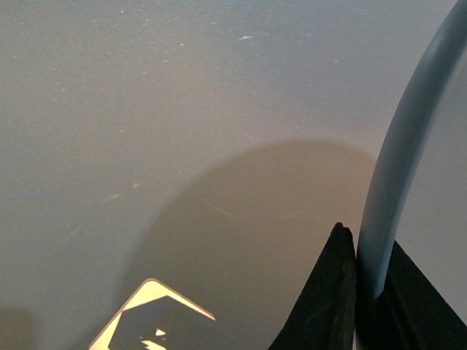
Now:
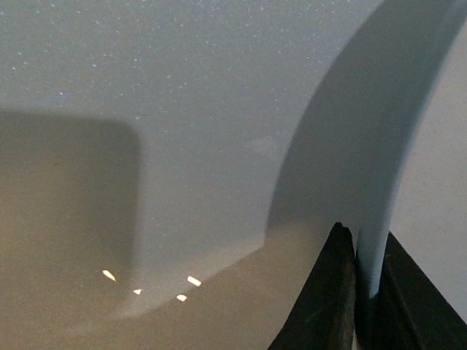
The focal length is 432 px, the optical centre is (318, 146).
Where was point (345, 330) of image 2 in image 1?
on the gripper
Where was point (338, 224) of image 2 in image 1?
on the gripper
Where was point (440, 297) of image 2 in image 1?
on the gripper
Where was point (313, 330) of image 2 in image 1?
on the gripper
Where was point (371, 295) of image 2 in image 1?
on the gripper
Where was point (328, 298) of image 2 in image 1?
on the gripper
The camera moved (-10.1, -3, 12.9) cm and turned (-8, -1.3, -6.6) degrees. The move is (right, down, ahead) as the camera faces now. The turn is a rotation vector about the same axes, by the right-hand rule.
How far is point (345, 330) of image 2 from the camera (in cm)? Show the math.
Same point in image 1: it moves with the camera, so can't triangulate
Estimated depth ~ 6.9 cm
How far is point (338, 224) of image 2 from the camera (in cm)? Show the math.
Same point in image 1: it moves with the camera, so can't triangulate
Estimated depth ~ 9.3 cm
